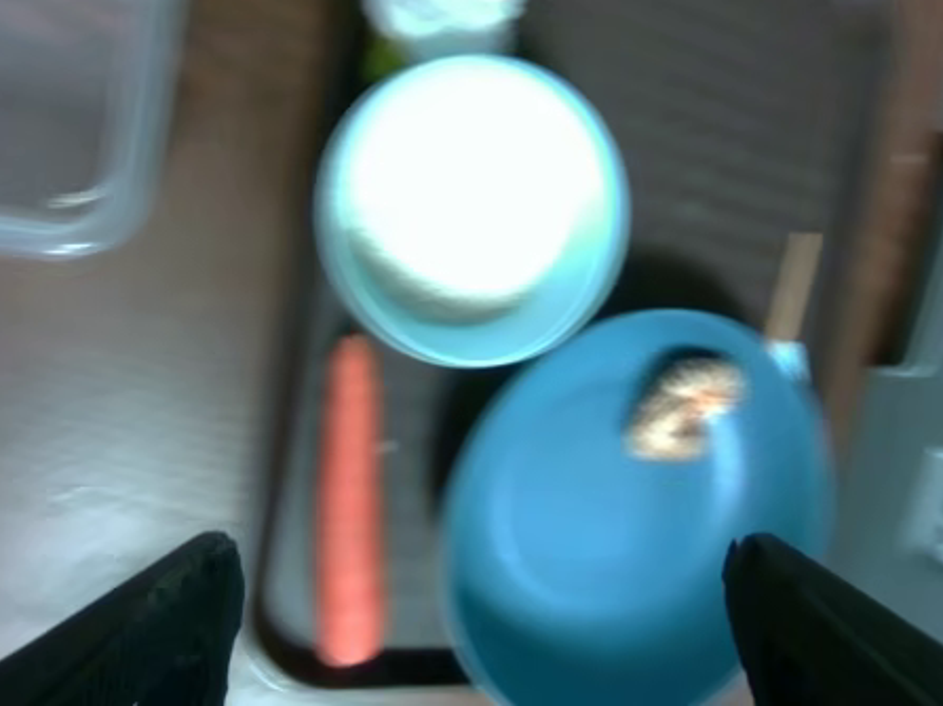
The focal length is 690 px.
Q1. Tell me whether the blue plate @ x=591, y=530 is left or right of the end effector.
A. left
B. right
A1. B

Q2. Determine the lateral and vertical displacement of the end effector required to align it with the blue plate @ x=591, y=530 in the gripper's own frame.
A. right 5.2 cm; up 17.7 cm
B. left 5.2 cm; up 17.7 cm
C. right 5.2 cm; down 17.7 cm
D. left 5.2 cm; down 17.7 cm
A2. C

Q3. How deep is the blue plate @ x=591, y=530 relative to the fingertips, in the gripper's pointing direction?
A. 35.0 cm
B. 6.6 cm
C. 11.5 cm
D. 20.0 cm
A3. D

